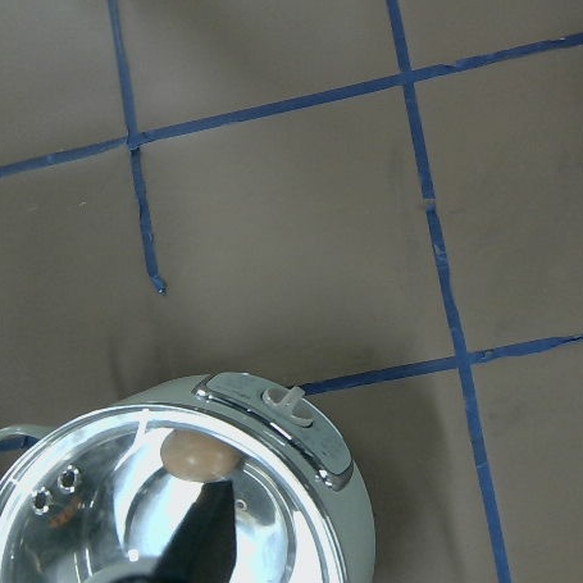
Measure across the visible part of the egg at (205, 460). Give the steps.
True size ≈ 5.5 cm
Edges: (161, 445), (234, 470)
Size in pixels = √((234 - 161)² + (470 - 445)²) = 77 px
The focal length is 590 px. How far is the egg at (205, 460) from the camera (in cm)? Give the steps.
Distance from the camera = focal length · true size / size in pixels = 590 · 5.5 / 77 = 42.1 cm
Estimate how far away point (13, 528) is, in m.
0.375
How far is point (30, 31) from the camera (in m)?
0.531
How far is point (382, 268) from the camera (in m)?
0.487
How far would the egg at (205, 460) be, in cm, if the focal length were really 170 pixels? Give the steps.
Distance from the camera = focal length · true size / size in pixels = 170 · 5.5 / 77 = 12.1 cm
